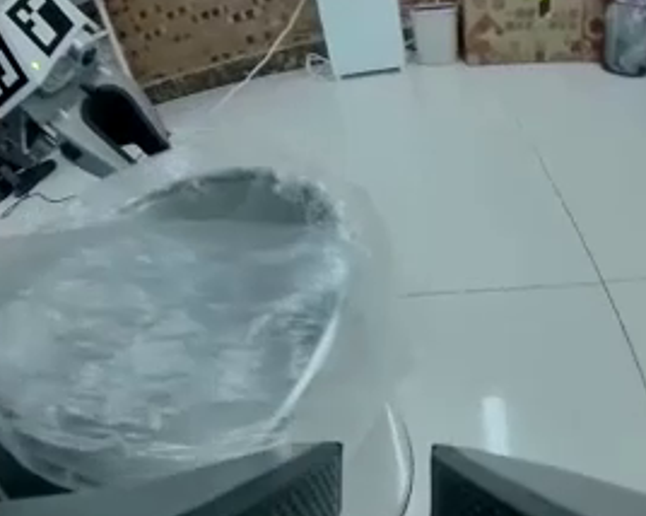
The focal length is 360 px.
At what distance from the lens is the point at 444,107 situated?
1.01 meters

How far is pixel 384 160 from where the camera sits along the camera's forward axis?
846 millimetres

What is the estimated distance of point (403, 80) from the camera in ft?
4.20

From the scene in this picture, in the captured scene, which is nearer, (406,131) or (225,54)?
(406,131)

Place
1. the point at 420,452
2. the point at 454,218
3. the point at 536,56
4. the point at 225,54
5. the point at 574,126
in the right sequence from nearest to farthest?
1. the point at 420,452
2. the point at 454,218
3. the point at 574,126
4. the point at 536,56
5. the point at 225,54

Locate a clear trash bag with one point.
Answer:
(150,305)

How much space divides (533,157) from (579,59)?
3.009ft

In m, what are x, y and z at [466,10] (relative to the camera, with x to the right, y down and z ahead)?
(0.509, -0.949, 1.158)

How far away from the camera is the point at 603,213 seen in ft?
1.75

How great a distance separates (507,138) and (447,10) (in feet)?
2.66

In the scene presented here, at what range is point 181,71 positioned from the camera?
195.7 centimetres

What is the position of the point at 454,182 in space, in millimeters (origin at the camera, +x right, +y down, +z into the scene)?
(268, -160, 709)

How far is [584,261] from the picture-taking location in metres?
0.47

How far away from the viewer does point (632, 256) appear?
45.0 centimetres

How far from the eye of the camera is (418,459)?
35.5 cm

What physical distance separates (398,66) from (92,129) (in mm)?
1375

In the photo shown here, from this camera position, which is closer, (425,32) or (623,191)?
(623,191)

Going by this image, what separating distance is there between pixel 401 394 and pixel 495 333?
0.490 ft

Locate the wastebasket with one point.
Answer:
(6, 459)
